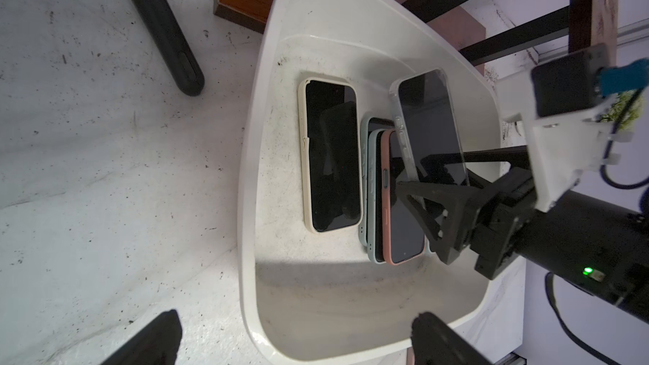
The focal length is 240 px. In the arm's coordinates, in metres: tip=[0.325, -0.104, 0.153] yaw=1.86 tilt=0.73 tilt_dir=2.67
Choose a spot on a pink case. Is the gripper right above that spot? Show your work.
Pink case: pixel (404, 234)
Spot straight below the gripper: (249, 282)
Gap right in the picture ~ 0.219 m
Gap up in the picture ~ 0.005 m
Picture right, in the arm's axes = (cos(yaw), sin(yaw)) = (cos(1.86), sin(1.86)) = (-0.285, 0.958)
Picture up, in the arm's axes = (-sin(yaw), cos(yaw)) = (-0.958, -0.285)
Move = gap right * picture right + gap up * picture up = 0.219 * (-0.285, 0.958) + 0.005 * (-0.958, -0.285) = (-0.067, 0.208) m
Goal = tip + move = (0.325, -0.104) + (-0.067, 0.208) = (0.258, 0.104) m
Length of the move = sqrt((-0.067)**2 + 0.208**2) = 0.219 m
Lined up (within 0.02 m)? 0.219 >= 0.02, so no
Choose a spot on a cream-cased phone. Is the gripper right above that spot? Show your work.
Cream-cased phone: pixel (329, 155)
Spot straight below the gripper: (249, 282)
Gap right in the picture ~ 0.113 m
Gap up in the picture ~ 0.091 m
Picture right, in the arm's axes = (cos(yaw), sin(yaw)) = (cos(1.86), sin(1.86)) = (-0.285, 0.958)
Picture up, in the arm's axes = (-sin(yaw), cos(yaw)) = (-0.958, -0.285)
Move = gap right * picture right + gap up * picture up = 0.113 * (-0.285, 0.958) + 0.091 * (-0.958, -0.285) = (-0.119, 0.082) m
Goal = tip + move = (0.325, -0.104) + (-0.119, 0.082) = (0.206, -0.022) m
Length of the move = sqrt((-0.119)**2 + 0.082**2) = 0.145 m
Lined up (within 0.02 m)? 0.145 >= 0.02, so no
